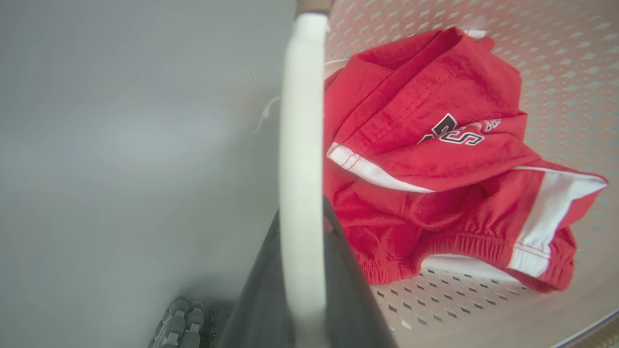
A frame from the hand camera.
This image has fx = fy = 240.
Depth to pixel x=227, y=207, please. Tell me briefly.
Pixel x=227, y=207 appears at a camera distance of 33.4 cm.
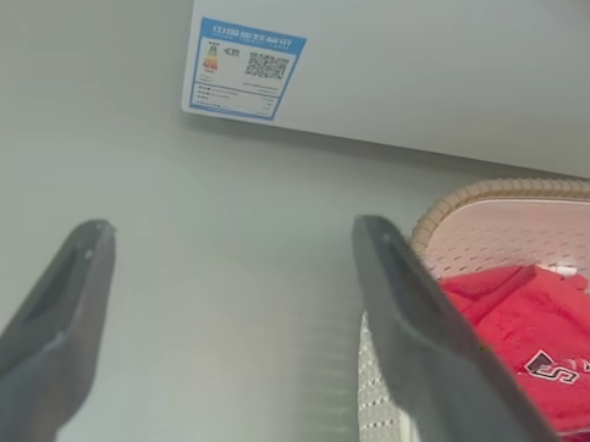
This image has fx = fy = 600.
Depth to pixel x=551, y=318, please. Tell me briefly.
Pixel x=551, y=318 appears at a camera distance of 41.5 cm.
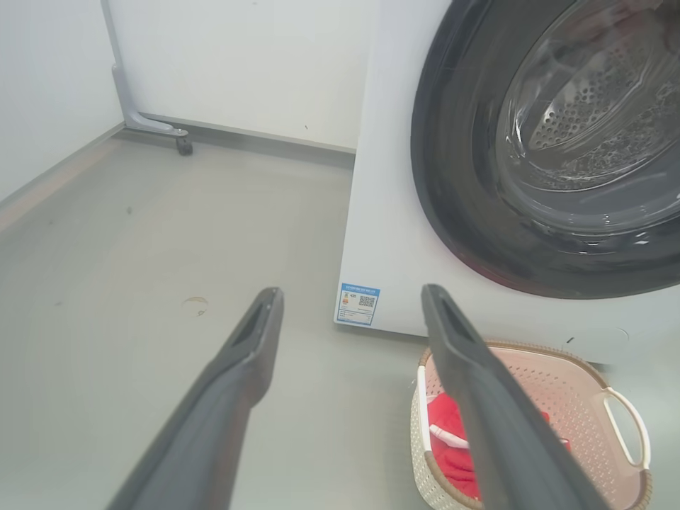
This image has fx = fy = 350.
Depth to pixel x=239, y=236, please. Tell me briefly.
Pixel x=239, y=236 appears at a camera distance of 89.1 cm.
